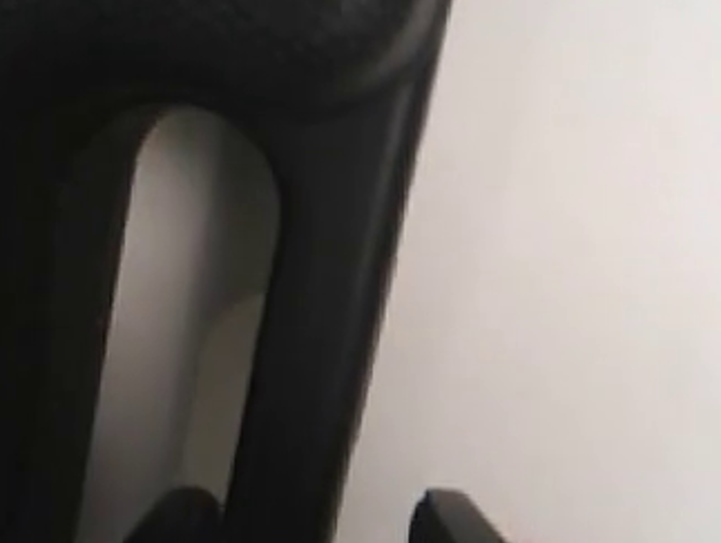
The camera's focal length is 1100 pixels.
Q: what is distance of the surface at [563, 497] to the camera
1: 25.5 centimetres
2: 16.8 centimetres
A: 2
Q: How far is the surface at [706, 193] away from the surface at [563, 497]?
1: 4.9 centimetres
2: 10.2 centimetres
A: 1
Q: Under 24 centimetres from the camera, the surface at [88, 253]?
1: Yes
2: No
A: 1
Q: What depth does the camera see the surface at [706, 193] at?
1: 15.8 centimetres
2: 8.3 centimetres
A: 1
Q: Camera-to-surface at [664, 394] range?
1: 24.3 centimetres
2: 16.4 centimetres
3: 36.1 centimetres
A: 2
